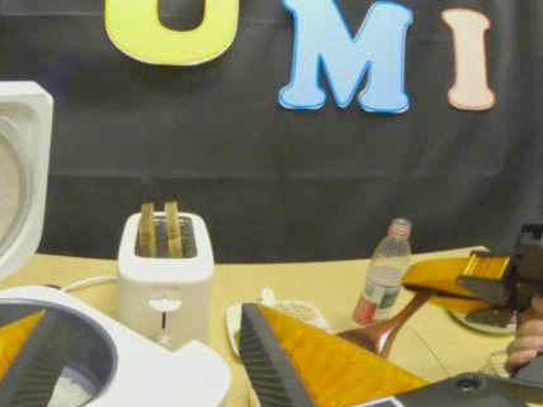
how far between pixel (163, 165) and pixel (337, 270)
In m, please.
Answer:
About 0.477 meters.
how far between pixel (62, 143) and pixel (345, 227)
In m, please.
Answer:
About 0.731 meters.
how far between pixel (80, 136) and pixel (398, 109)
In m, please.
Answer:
About 0.783 meters.
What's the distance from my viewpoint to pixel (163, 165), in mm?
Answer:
882 millimeters, roughly.
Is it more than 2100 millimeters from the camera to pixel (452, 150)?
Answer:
no
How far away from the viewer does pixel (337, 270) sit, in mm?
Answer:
The depth is 914 millimeters.
